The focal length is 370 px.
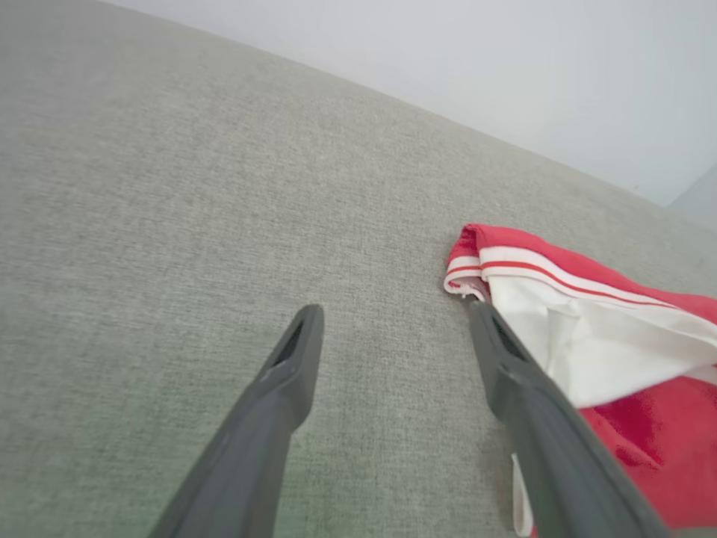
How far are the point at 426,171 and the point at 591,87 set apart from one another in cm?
43.8

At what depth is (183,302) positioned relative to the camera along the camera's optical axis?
0.515 ft

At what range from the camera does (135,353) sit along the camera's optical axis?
14.2cm

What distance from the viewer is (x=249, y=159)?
22.1 centimetres

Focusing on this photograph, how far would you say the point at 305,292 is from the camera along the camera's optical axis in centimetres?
17.4

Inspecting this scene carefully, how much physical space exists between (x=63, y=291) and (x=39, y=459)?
59mm

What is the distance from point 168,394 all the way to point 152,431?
1.2 centimetres

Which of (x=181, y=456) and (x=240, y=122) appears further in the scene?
(x=240, y=122)

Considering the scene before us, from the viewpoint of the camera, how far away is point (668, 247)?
320 millimetres

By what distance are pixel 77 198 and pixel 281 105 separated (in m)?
0.149

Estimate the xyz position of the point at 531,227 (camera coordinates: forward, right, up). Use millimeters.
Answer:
(260, 127, 31)

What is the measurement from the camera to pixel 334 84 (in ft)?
1.058

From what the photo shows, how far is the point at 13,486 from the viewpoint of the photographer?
0.113 m

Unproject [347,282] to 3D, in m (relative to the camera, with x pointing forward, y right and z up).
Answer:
(0.184, -0.005, -0.006)

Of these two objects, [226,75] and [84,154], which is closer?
[84,154]

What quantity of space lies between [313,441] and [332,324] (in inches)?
1.90

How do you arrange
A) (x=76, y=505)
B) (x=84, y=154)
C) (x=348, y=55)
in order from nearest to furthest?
1. (x=76, y=505)
2. (x=84, y=154)
3. (x=348, y=55)

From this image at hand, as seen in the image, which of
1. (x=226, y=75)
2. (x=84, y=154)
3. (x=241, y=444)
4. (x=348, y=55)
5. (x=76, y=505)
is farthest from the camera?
(x=348, y=55)

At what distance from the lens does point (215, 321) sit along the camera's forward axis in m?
0.156

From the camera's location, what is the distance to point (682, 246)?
0.337 metres

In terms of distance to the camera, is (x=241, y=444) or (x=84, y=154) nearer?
(x=241, y=444)

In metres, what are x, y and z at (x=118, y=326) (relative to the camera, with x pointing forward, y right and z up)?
(0.145, -0.088, -0.021)

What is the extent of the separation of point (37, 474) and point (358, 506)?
0.324 feet
